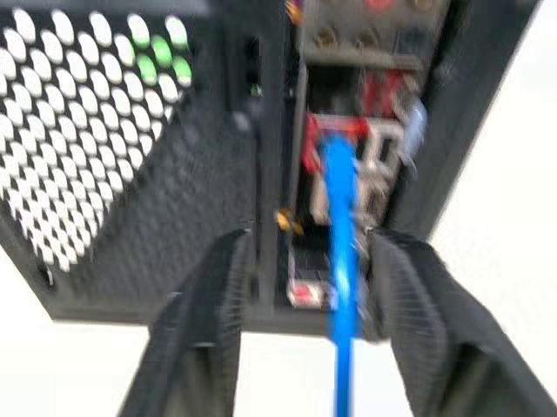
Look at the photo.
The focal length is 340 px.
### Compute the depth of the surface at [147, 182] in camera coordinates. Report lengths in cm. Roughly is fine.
14

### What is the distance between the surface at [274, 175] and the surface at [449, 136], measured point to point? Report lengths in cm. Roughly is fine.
6

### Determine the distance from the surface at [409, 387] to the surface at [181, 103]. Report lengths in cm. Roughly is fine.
11

